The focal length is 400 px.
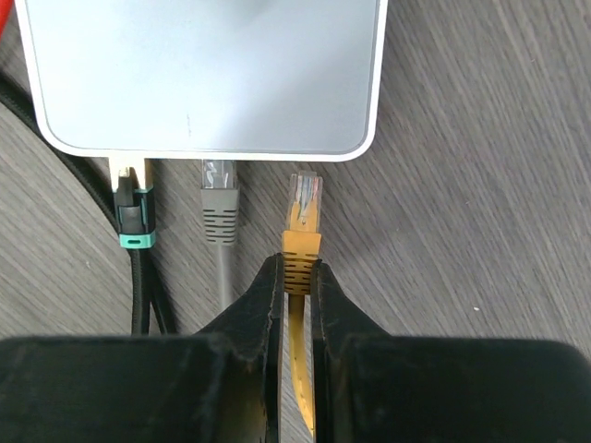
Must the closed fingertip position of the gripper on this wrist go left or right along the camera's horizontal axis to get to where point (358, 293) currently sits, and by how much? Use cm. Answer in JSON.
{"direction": "right", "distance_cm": 2.6}

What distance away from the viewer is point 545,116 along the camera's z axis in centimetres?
15.3

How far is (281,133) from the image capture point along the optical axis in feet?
0.415

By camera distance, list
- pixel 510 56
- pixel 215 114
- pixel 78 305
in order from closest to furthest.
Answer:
pixel 215 114 → pixel 510 56 → pixel 78 305

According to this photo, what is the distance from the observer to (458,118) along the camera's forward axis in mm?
151

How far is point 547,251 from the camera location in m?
0.175

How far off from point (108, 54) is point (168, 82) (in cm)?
1.8

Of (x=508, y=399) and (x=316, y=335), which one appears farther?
(x=316, y=335)

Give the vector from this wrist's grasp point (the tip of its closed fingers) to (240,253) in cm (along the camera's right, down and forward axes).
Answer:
(-2.4, -0.4, 1.5)

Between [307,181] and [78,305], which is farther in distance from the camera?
[78,305]

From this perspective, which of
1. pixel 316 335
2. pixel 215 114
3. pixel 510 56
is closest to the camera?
pixel 316 335

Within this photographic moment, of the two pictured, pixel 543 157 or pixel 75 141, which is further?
pixel 543 157

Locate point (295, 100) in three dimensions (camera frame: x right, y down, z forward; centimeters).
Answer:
(0.0, -3.7, 12.3)

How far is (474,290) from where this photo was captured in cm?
17.9

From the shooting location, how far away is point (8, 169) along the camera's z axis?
147mm

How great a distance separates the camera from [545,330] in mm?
191

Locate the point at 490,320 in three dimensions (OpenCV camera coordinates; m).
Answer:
(0.093, 0.047, 0.186)

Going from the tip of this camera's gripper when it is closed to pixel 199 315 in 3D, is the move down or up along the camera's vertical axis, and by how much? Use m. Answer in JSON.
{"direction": "down", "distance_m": 0.023}

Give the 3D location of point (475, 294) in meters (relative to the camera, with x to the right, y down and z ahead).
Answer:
(0.083, 0.034, 0.180)

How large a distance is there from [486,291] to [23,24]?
0.196 meters

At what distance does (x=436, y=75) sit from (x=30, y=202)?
0.158m

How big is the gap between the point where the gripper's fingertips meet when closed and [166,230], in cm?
5.5

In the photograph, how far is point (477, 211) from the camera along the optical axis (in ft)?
0.544

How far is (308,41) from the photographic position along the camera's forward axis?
11.8 cm

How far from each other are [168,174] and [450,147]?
0.358 feet

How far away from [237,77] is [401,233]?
0.091 metres

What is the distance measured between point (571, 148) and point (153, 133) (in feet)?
0.525
